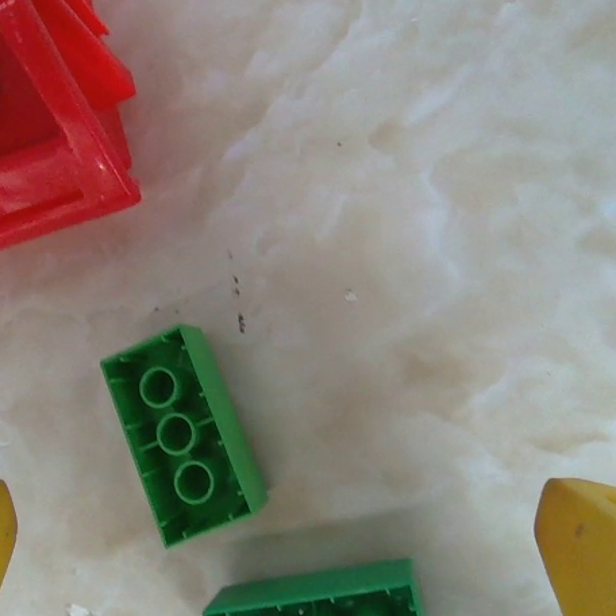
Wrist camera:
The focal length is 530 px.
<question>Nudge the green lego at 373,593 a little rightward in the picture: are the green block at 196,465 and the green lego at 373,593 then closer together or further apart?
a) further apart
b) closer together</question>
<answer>a</answer>
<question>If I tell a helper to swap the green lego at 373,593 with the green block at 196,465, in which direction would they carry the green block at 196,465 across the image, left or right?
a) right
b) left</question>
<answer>a</answer>
